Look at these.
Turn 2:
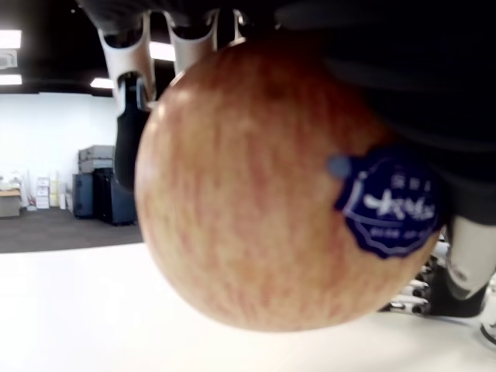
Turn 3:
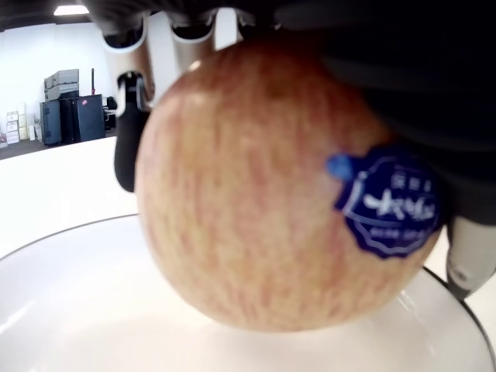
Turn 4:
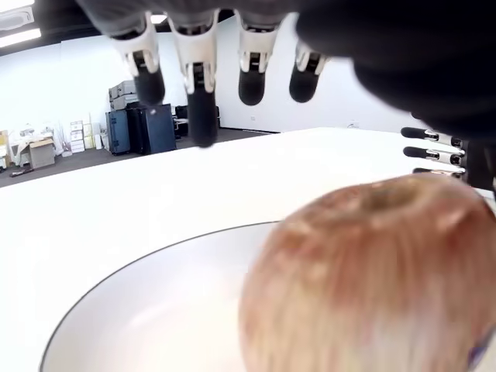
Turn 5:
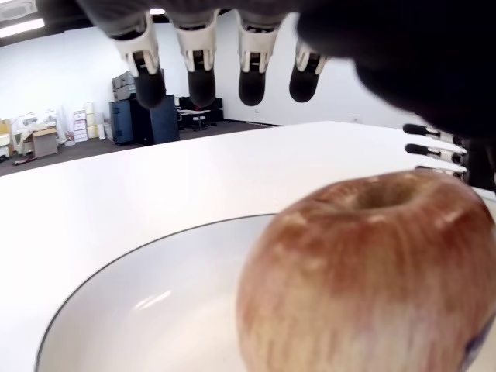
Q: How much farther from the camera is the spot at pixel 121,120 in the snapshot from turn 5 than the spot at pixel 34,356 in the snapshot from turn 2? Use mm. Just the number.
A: 3014
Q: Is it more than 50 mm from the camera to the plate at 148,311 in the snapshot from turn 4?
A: yep
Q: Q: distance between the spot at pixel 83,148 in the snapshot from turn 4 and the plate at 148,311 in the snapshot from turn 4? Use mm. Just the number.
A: 4077
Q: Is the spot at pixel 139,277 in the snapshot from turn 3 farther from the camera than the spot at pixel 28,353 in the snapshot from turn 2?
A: nope
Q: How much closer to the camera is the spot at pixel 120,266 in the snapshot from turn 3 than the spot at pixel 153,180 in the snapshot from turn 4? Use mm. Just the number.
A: 299
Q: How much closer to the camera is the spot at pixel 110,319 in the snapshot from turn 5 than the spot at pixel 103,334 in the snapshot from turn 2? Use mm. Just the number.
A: 151
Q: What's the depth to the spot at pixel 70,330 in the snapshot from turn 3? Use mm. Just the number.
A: 102
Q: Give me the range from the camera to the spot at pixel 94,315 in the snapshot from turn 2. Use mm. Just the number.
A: 301
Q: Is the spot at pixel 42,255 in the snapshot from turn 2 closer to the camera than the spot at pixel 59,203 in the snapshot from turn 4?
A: nope
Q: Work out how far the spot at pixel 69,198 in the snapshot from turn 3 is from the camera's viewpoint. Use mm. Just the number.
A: 287
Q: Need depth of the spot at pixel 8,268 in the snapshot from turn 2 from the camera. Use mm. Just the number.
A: 386
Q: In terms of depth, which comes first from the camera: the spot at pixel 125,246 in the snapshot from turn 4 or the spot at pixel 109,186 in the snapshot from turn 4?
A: spot at pixel 125,246 in the snapshot from turn 4
